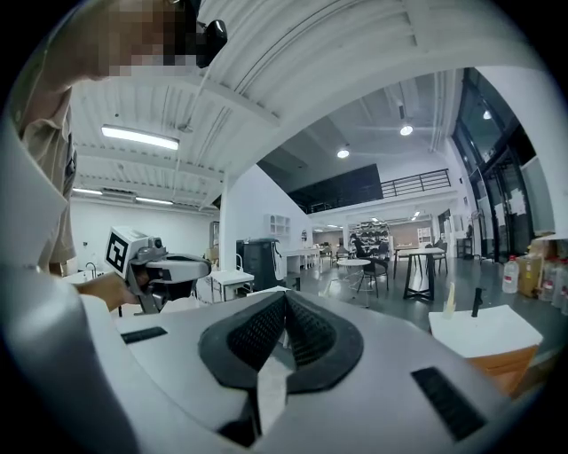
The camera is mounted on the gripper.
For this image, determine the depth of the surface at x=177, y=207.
4.2 metres

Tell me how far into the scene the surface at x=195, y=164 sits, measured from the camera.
2.4 metres

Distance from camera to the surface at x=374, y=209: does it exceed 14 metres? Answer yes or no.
No

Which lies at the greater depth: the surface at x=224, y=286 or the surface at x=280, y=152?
The surface at x=280, y=152

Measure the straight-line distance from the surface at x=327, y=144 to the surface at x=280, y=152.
2.8 metres

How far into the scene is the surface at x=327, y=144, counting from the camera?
6.6 metres

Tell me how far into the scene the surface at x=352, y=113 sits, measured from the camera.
4.4 metres

